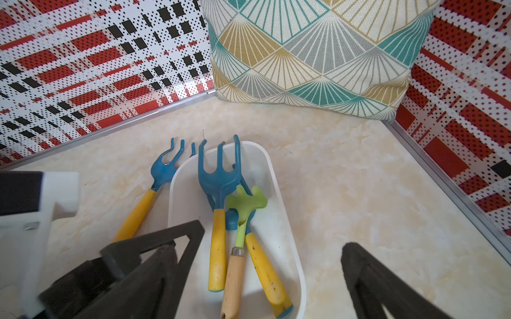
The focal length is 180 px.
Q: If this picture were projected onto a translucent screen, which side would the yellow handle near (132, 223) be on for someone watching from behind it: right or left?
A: Right
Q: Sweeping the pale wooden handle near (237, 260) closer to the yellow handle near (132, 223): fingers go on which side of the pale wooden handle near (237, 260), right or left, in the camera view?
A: Right
